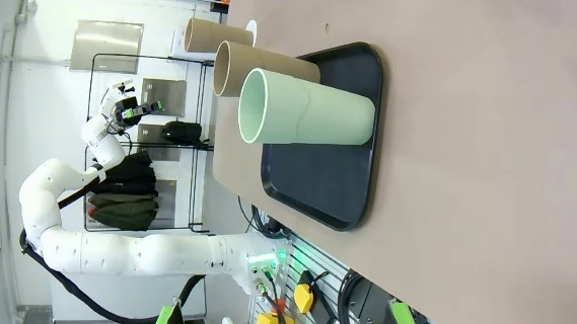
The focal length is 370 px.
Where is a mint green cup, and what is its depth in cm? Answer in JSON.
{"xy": [306, 107], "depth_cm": 39.5}
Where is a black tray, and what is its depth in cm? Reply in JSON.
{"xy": [338, 174], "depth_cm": 53.1}
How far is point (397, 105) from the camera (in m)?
0.42
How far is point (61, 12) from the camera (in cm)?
334.4
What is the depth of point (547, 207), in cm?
24.9
